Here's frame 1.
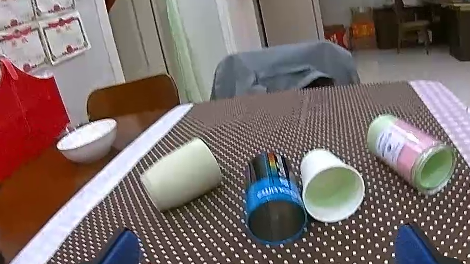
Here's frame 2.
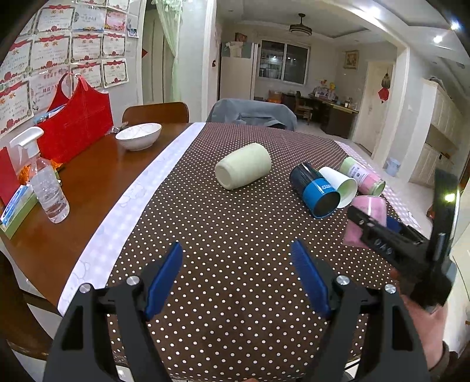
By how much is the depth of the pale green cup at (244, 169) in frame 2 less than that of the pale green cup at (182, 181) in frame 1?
3.6 inches
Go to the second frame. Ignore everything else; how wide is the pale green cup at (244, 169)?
2.9 inches
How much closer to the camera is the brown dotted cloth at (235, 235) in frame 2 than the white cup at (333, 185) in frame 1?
3.5 inches
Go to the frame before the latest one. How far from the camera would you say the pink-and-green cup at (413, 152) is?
14.6 inches
